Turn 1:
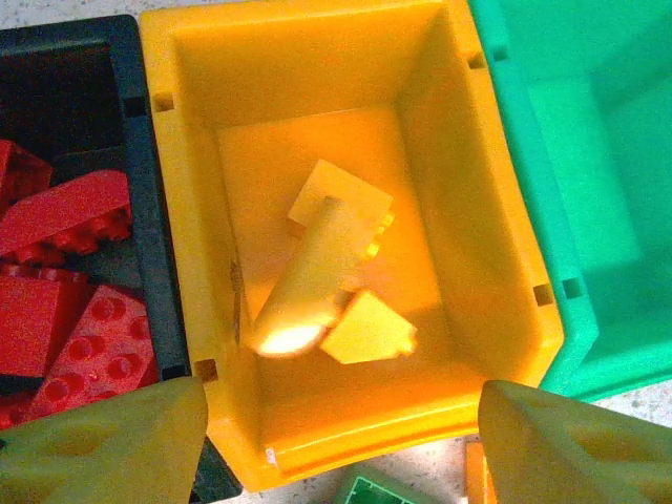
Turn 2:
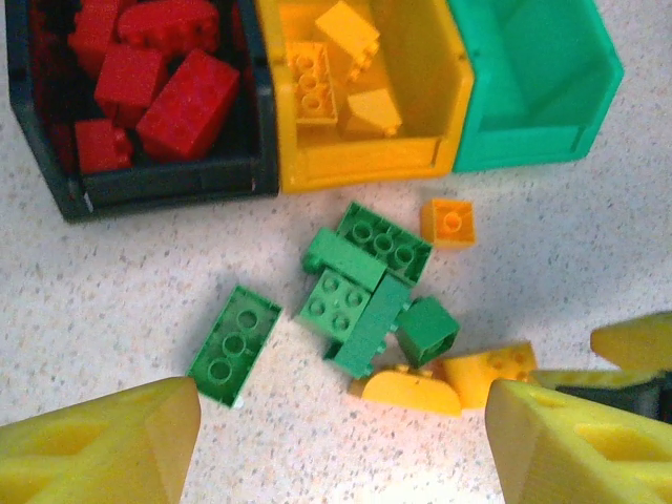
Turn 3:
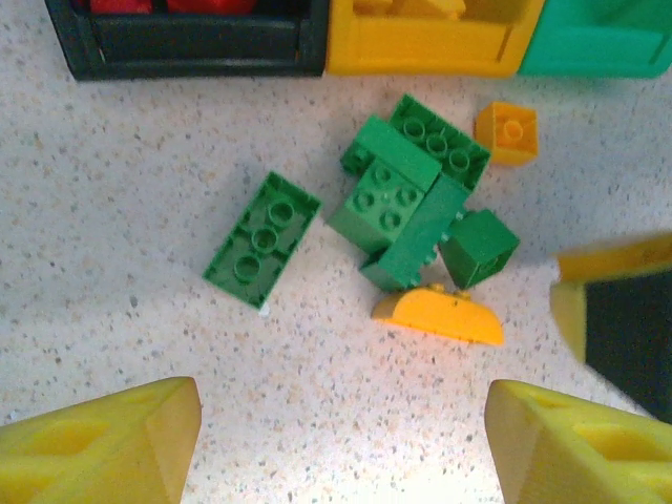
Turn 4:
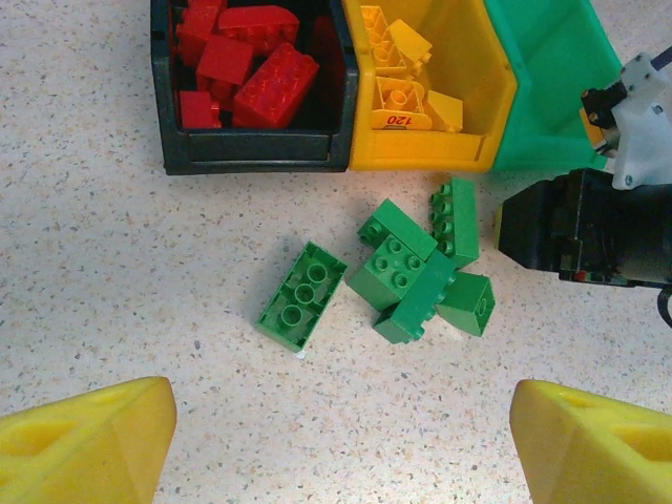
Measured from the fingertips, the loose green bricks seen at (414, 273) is 178 millimetres away.
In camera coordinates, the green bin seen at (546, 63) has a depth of 399 millimetres.
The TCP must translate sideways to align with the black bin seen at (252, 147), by 58 millimetres left.
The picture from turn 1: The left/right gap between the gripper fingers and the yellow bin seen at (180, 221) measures 52 millimetres left.
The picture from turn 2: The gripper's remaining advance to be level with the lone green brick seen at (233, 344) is 120 millimetres.
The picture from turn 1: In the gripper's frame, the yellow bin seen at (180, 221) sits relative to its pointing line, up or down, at 22 millimetres up.
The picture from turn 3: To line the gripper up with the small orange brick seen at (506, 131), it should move 102 millimetres right and 24 millimetres up.
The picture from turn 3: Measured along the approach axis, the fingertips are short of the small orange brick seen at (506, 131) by 197 millimetres.
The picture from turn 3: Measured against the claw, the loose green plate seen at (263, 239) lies left.
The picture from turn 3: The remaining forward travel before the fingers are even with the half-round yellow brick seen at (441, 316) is 102 millimetres.
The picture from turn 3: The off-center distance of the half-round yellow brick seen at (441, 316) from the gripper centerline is 50 millimetres right.
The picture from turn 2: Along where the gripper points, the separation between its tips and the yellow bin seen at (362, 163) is 190 millimetres.
